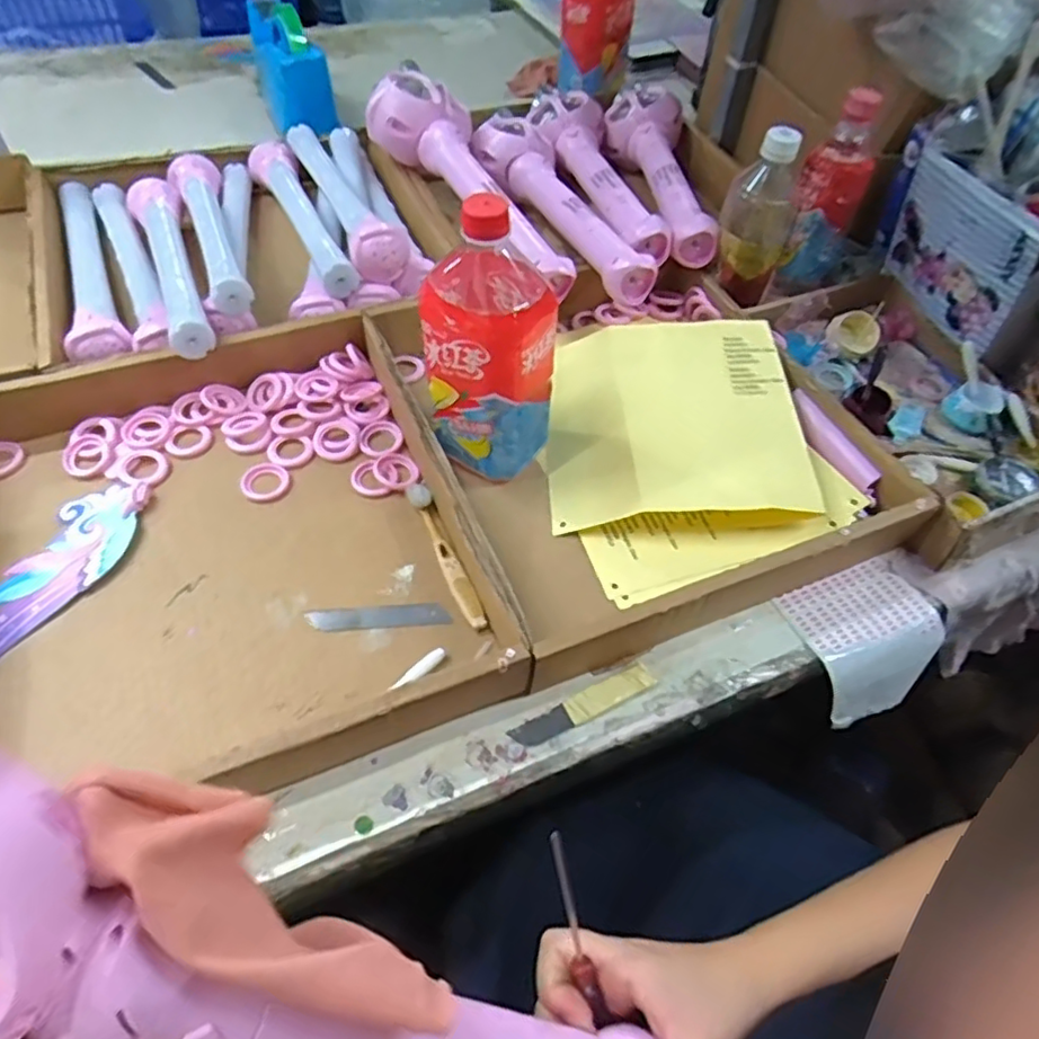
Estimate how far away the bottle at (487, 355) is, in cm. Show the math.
Opposite edges: (487, 192), (487, 479)
Real size across the view ≈ 21.5 cm
Size in pixels = 479 - 192 = 287 px
Focal length ≈ 690 px
Depth = focal length · real size / size in pixels = 690 · 21.5 / 287 = 51.7 cm
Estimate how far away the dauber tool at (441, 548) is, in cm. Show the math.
Opposite edges: (412, 483), (481, 631)
Real size across the view ≈ 12.4 cm
Size in pixels = √((481 - 412)² + (631 - 483)²) = 163 px
Depth = focal length · real size / size in pixels = 690 · 12.4 / 163 = 52.5 cm
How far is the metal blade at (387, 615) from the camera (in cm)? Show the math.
Opposite edges: (307, 622), (448, 613)
Real size across the view ≈ 10.3 cm
Size in pixels = √((448 - 307)² + (622 - 613)²) = 141 px
Depth = focal length · real size / size in pixels = 690 · 10.3 / 141 = 50.4 cm
